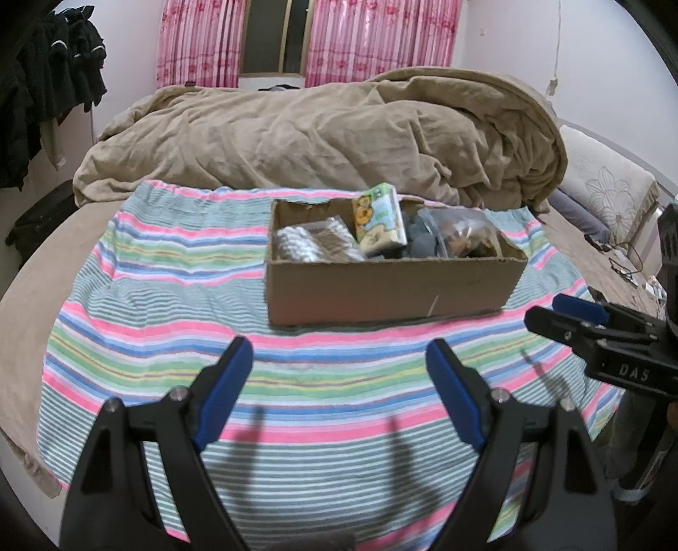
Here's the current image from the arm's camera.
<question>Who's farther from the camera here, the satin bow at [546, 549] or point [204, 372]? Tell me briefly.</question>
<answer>This photo doesn't show any satin bow.</answer>
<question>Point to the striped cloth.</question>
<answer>[169, 305]</answer>
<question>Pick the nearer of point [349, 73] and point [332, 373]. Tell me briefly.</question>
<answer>Closer: point [332, 373]</answer>
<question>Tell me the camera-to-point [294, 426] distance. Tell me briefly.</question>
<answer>It's 14.9 centimeters away.</answer>
